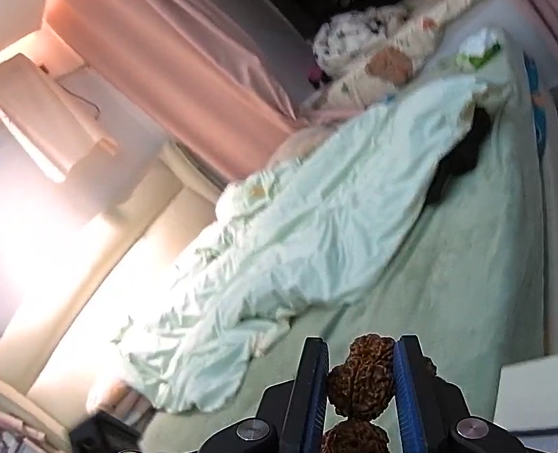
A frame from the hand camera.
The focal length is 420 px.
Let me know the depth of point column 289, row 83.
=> 216 cm.
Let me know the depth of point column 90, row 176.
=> 224 cm.
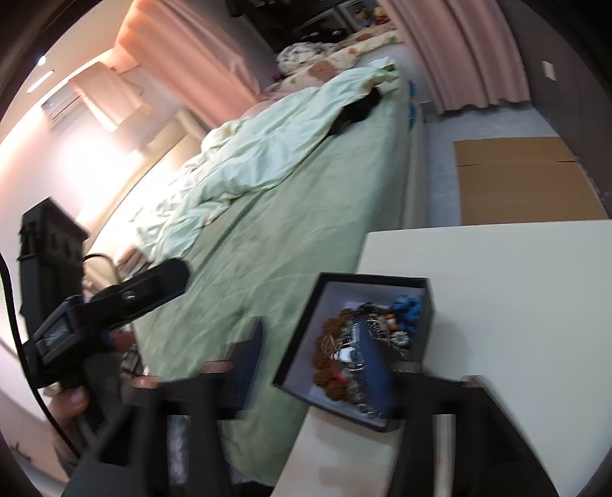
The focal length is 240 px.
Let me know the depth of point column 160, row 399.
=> 6 cm.
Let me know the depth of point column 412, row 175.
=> 59 cm.
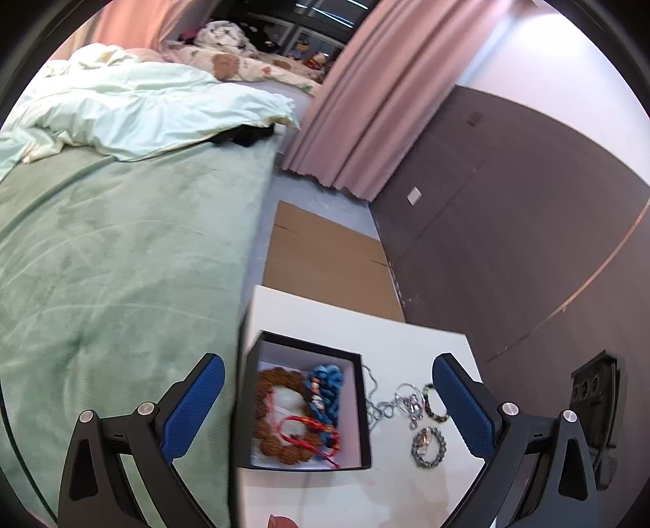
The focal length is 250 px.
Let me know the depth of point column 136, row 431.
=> 5 cm.
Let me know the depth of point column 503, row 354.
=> 64 cm.
